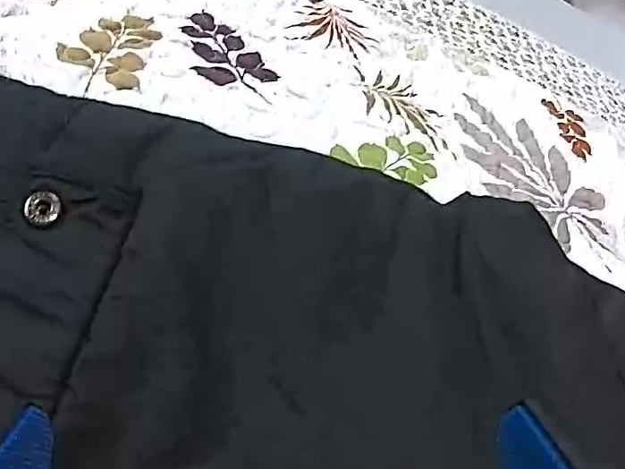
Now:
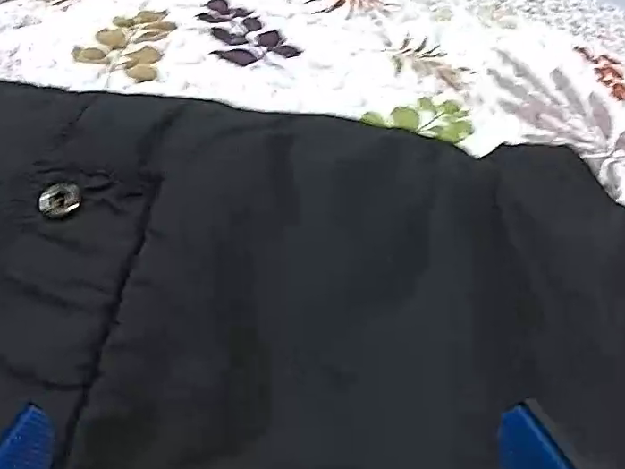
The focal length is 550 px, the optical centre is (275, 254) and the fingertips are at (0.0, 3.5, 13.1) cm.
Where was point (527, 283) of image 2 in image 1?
[481, 330]
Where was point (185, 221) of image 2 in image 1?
[165, 240]
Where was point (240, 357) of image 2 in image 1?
[207, 379]
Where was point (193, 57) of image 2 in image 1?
[174, 70]
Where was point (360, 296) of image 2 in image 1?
[324, 330]
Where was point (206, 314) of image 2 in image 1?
[177, 334]
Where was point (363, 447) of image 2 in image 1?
out of view
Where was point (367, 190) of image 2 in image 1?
[336, 226]
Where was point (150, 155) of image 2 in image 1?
[134, 172]
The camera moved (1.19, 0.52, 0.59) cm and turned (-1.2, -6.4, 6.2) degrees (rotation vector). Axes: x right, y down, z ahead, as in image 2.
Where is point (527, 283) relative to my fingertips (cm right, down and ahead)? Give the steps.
Match in image 1: (481, 330)
Lens distortion: too large to triangulate
Estimated depth ≈ 19.3 cm
Right of the camera ≈ 9.6 cm
Down from the camera ≈ 1.1 cm
From the fingertips = (right, down, depth) − fingertips = (9.6, 1.1, 19.3) − (0.0, 3.5, 13.1) = (9.6, -2.4, 6.2) cm
Between the fingers? no
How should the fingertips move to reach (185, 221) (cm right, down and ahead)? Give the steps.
Match in image 1: (165, 240)
Lens distortion: small
Corrected for the turn = (165, 240) rotated by (1.2, 6.4, -6.2) degrees = (226, 237)
Parallax in x = 226 − 185 = 41 px
Pixels from centre = 226 − 275 = -49 px
Depth = (focal length × move right − pixels from centre × move ahead) / parallax = (550 × 1.19 − (-49) × 0.59) / 41 = (654.5 − (-28.91)) / 41 = 683.41 / 41 = 16.7 cm
Right of the camera = (x − centre x) × depth / focal length = (185 − 275) × 16.7 / 550 = -2.7 cm
Down from the camera = (y − centre y) × depth / focal length = (221 − 254) × 16.7 / 550 = -1.0 cm
From the fingertips = (right, down, depth) − fingertips = (-2.7, -1.0, 16.7) − (0.0, 3.5, 13.1) = (-2.7, -4.5, 3.6) cm
Between the fingers? no
